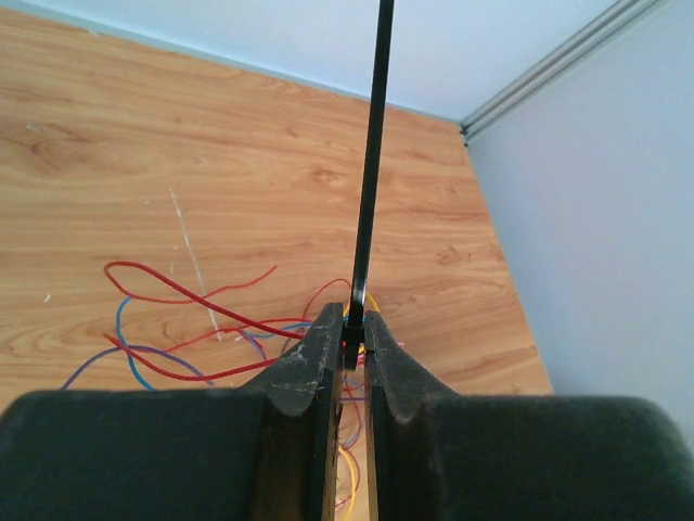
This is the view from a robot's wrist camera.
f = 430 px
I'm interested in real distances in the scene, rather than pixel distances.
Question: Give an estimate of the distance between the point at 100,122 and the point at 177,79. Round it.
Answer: About 0.11m.

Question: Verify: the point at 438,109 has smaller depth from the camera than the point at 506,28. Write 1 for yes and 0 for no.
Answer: 0

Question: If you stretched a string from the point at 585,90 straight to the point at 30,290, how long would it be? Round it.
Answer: Just about 0.82m.

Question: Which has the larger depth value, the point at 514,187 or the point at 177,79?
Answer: The point at 514,187 is further.

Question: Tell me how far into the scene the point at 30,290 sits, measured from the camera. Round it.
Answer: It's roughly 0.34m from the lens.

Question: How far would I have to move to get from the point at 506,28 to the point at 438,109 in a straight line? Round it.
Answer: About 0.20m.

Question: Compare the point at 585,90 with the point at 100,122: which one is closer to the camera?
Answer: The point at 100,122 is closer.

